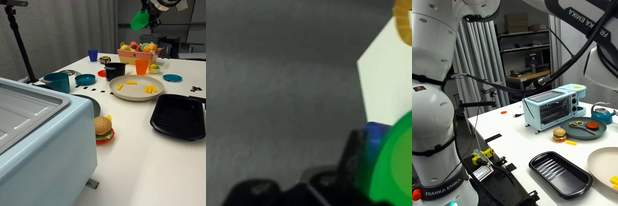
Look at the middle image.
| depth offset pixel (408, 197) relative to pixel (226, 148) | -0.97 m |
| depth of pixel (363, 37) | 1.45 m |
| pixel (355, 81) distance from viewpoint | 1.36 m |
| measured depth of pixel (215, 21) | 1.28 m |
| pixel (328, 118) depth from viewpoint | 1.27 m |
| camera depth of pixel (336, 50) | 1.39 m |
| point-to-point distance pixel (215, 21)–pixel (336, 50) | 0.39 m |
